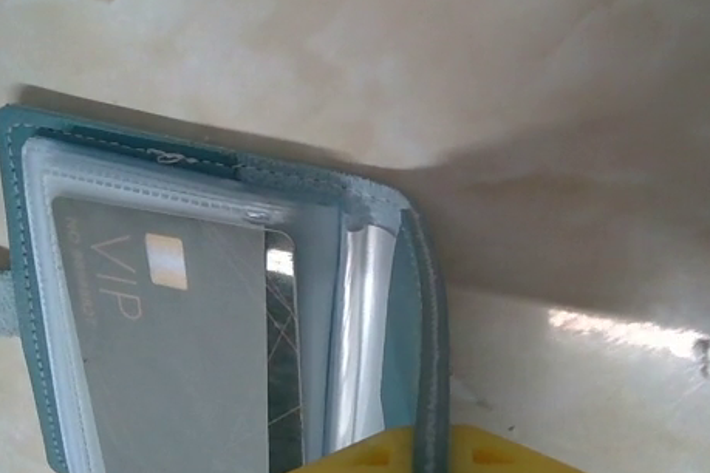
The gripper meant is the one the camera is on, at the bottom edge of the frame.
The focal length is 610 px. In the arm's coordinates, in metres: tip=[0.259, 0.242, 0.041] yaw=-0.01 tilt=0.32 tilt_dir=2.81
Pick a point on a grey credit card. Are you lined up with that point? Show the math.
Grey credit card: pixel (167, 360)
Spot straight below the gripper: (482, 349)
Offset right in the image ~ -0.068 m
Offset up in the image ~ -0.008 m
Image right, in the arm's axes = (cos(yaw), sin(yaw)) = (cos(-0.01), sin(-0.01)) = (1.000, -0.010)
Image up, in the arm's axes = (-sin(yaw), cos(yaw)) = (0.010, 1.000)
Move = offset right * image right + offset up * image up = -0.068 * (1.000, -0.010) + (-0.008) * (0.010, 1.000) = (-0.068, -0.007) m
Goal = tip + move = (0.259, 0.242) + (-0.068, -0.007) = (0.191, 0.235) m
Length of the move = sqrt((-0.068)**2 + (-0.007)**2) = 0.068 m
Lined up (within 0.02 m)? 0.068 >= 0.02, so no
